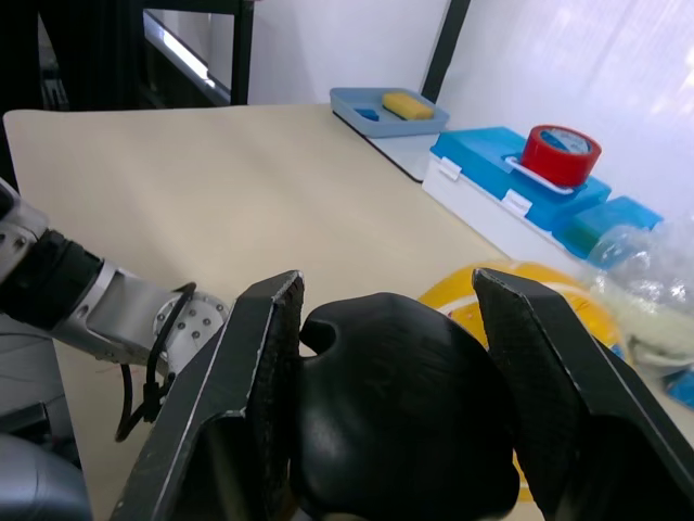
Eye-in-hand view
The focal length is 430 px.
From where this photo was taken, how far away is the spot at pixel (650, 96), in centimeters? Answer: The camera is 76.4 cm from the spot at pixel (650, 96).
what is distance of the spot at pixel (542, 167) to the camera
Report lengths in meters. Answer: Around 0.619 m.
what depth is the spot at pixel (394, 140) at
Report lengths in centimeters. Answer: The depth is 85.6 cm.
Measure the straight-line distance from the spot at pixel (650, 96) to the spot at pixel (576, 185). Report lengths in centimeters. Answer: About 31.9 cm apart.
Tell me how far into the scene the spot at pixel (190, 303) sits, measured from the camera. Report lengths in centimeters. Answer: Its depth is about 31.6 cm.
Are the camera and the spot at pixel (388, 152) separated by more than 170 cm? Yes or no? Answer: No
